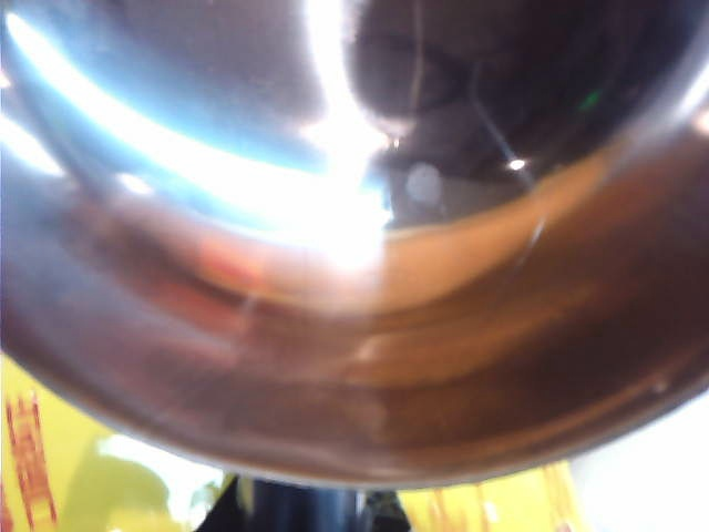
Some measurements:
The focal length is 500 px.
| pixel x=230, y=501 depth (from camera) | 81 millimeters |
